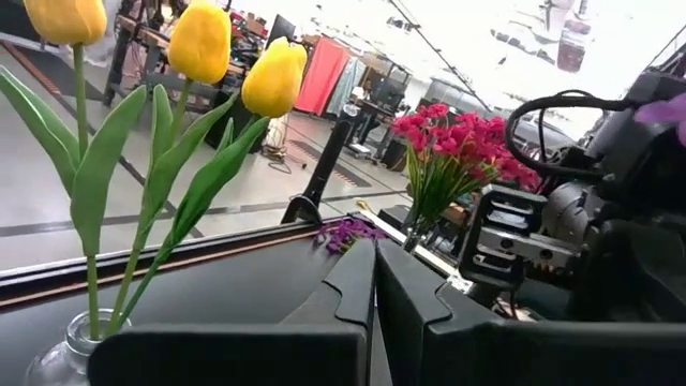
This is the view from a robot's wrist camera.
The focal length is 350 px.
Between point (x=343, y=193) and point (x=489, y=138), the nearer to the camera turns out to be point (x=489, y=138).
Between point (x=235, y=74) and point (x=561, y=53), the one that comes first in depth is point (x=235, y=74).
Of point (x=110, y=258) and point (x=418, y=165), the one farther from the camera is point (x=418, y=165).
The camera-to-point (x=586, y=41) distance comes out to 13.4 feet.
